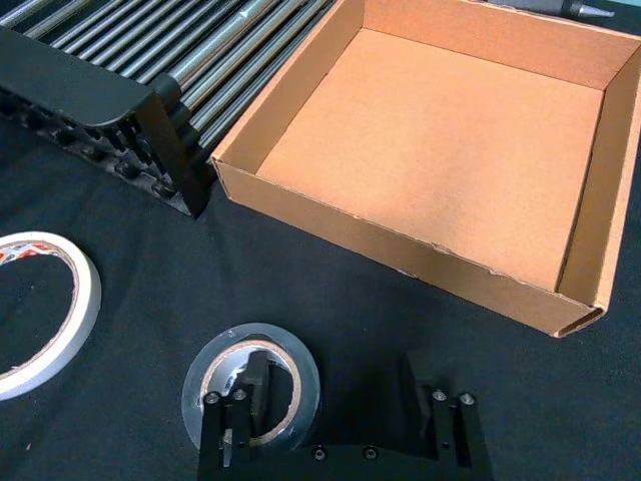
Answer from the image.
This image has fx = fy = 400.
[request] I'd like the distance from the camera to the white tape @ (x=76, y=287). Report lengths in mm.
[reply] Approximately 211 mm.
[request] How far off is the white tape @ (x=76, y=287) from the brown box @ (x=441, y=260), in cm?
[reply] Approximately 19.1 cm.
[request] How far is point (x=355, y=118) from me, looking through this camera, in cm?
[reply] Approximately 27.6 cm.
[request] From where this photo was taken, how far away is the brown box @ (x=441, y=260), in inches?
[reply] Approximately 7.4 in.
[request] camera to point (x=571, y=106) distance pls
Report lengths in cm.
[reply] Approximately 27.3 cm.
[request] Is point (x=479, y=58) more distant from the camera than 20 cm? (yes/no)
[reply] Yes.
